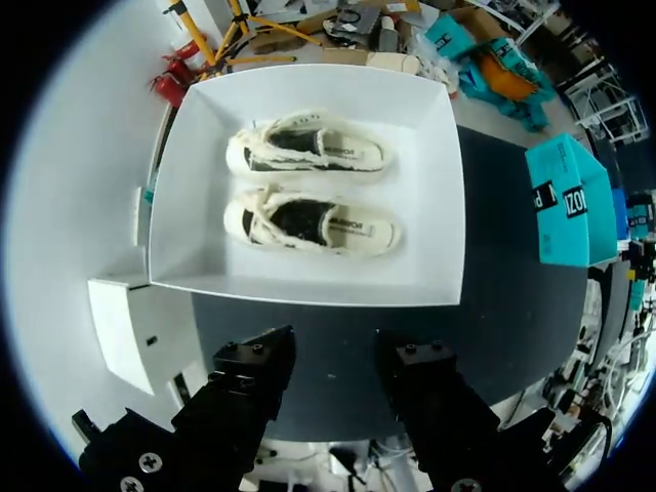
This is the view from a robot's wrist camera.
pixel (354, 231) camera range - 317 millimeters
dist pixel (502, 359) to pixel (350, 394) - 370 millimeters
pixel (472, 177) z-depth - 347 millimeters
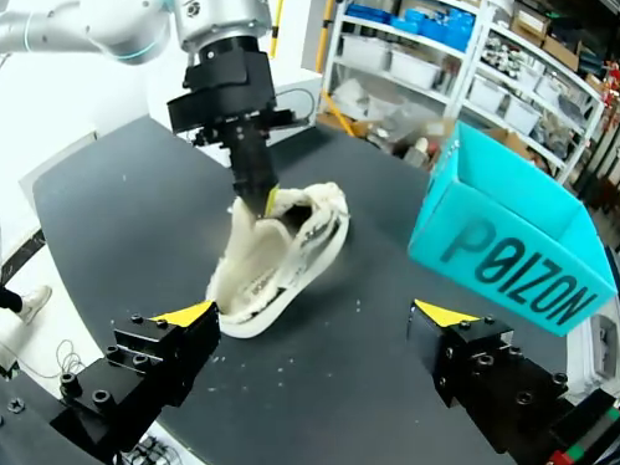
pixel (424, 96) camera range - 1950 millimeters
dist pixel (424, 96) to pixel (257, 351) - 2397 millimeters
pixel (225, 122) z-depth - 228 millimeters
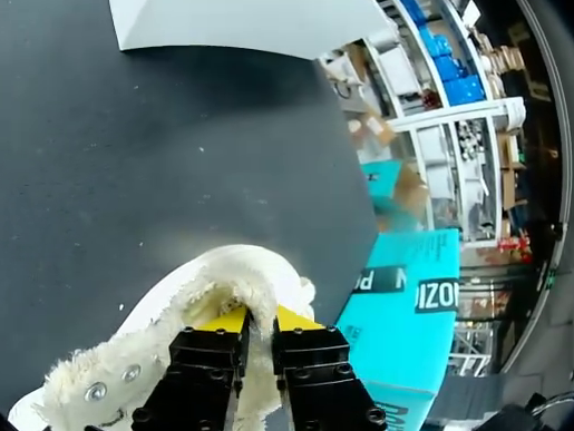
pixel (415, 176) camera range - 1497 millimeters
dist pixel (433, 79) to pixel (77, 162) - 2213 millimeters
pixel (433, 79) z-depth - 1444 millimeters
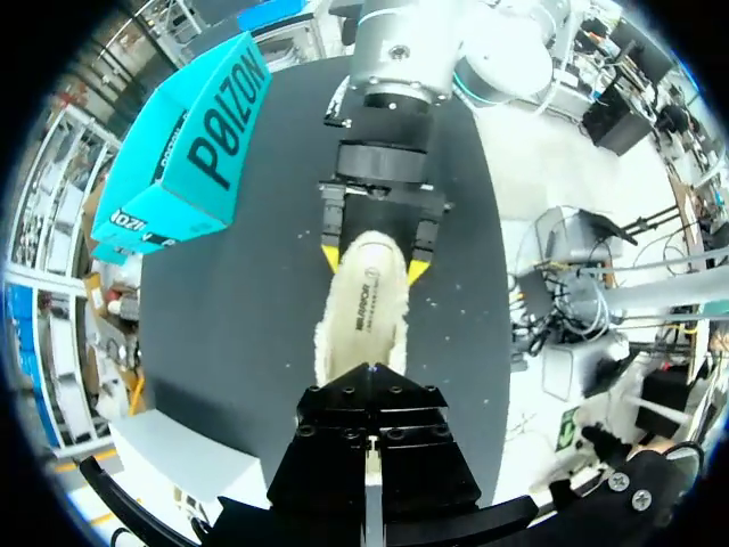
pixel (228, 246) camera range - 308 millimeters
dist pixel (228, 246) to pixel (396, 104) - 292 millimeters
pixel (391, 278) z-depth - 256 millimeters
